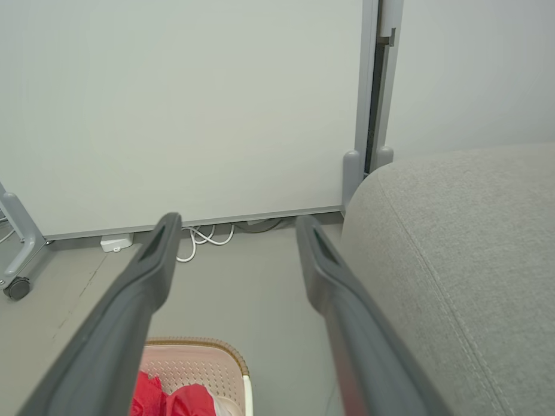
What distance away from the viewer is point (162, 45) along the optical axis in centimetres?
57.3

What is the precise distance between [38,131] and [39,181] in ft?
0.50

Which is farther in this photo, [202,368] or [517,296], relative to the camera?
[202,368]

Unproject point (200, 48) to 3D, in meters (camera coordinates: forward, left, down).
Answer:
(0.584, 0.159, -0.329)

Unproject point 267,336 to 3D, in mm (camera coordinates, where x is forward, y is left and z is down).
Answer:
(612, 23, 268)

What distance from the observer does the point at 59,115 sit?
0.63m

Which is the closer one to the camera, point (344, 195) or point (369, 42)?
point (369, 42)

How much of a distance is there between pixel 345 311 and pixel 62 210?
95.0cm

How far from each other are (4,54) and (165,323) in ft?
2.27

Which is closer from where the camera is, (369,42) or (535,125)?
(369,42)

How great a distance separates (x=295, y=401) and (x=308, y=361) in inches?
3.06

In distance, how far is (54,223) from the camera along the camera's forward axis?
0.80m

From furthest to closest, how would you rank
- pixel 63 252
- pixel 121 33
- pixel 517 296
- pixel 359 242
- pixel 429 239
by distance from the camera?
pixel 63 252 > pixel 121 33 > pixel 359 242 > pixel 429 239 > pixel 517 296

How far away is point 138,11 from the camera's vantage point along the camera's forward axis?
1.751 feet

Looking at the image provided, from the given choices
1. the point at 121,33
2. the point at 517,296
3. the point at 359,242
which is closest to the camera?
the point at 517,296

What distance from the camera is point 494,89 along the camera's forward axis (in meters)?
0.68

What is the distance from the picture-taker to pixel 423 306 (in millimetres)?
283

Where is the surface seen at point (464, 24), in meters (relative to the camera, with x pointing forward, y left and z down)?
(0.603, -0.369, -0.362)

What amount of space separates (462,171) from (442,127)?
0.39 m

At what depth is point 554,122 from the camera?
73.3cm

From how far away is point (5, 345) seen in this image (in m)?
0.60

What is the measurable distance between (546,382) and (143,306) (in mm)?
258

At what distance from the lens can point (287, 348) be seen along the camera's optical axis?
23.18 inches
